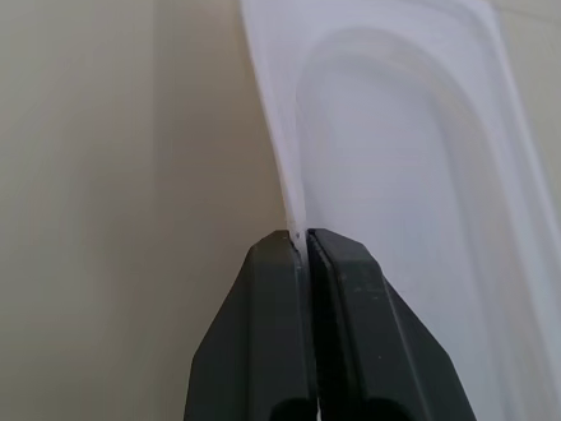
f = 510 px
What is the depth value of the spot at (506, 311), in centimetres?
12.9 cm
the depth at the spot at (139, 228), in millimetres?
94 mm
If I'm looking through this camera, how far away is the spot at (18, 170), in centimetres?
9.0 cm
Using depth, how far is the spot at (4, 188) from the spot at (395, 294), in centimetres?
7.0 cm
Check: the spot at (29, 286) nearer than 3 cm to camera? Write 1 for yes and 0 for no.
0
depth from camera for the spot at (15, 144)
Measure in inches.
3.6 in
